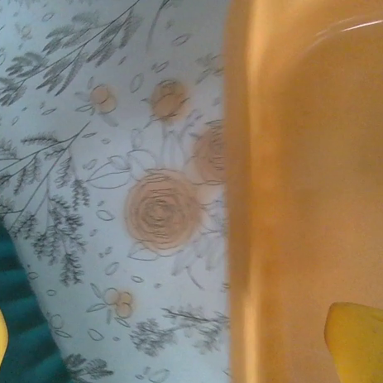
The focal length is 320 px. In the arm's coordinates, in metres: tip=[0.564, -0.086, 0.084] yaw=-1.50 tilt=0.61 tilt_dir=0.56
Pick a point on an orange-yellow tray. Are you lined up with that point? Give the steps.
Orange-yellow tray: at (309, 207)
Going straight down, the gripper lands at: (205, 285)
Offset right in the picture ~ 0.046 m
Offset up in the picture ~ 0.034 m
Picture right, in the arm's axes = (cos(yaw), sin(yaw)) = (cos(-1.50), sin(-1.50)) = (0.071, -0.997)
Picture up, in the arm's axes = (-sin(yaw), cos(yaw)) = (0.997, 0.071)
Move = offset right * picture right + offset up * picture up = 0.046 * (0.071, -0.997) + 0.034 * (0.997, 0.071) = (0.037, -0.043) m
Target = tip + move = (0.564, -0.086) + (0.037, -0.043) = (0.601, -0.129) m
Distance to move = sqrt(0.037**2 + (-0.043)**2) = 0.057 m
Lined up (within 0.02 m)? 0.057 >= 0.02, so no
